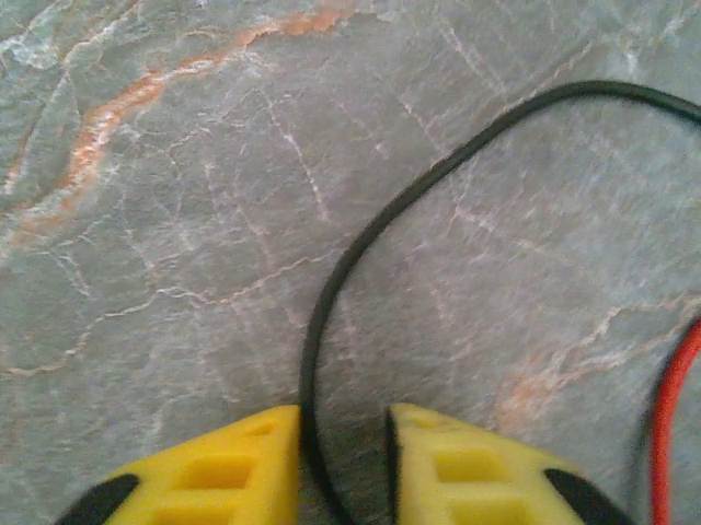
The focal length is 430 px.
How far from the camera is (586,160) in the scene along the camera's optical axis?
0.098 m

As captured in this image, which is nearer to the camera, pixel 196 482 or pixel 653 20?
pixel 196 482

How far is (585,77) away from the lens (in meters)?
0.099

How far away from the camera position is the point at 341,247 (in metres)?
0.097

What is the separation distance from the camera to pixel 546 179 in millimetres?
98

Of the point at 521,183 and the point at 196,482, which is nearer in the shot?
the point at 196,482

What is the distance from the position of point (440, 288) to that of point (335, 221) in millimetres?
28

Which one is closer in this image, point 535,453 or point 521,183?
point 535,453

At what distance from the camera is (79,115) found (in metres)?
0.098

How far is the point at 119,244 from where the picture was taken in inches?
3.80

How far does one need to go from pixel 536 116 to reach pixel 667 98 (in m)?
0.030

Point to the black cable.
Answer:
[309,362]

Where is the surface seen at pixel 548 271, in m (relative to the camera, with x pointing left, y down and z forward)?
(-0.046, 0.002, 0.096)

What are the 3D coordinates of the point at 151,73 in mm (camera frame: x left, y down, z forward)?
(45, -44, 99)

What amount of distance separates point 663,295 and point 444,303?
1.95 inches

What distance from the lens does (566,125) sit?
0.098 m

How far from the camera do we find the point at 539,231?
97 mm

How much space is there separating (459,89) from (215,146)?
2.27 inches
